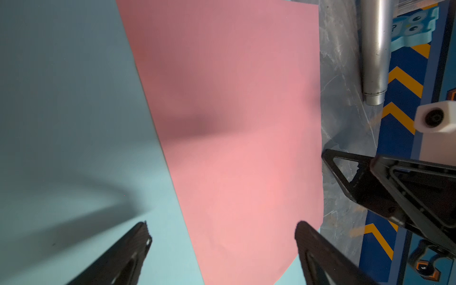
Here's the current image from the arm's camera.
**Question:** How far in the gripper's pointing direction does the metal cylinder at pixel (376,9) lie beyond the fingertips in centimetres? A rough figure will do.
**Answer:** 21

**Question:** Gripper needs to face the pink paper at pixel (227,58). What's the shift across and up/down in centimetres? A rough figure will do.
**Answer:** right 0, up 8

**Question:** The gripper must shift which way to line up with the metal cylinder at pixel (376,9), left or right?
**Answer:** right

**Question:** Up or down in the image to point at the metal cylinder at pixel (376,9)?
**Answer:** up

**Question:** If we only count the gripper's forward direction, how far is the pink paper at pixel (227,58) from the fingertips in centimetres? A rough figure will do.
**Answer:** 8

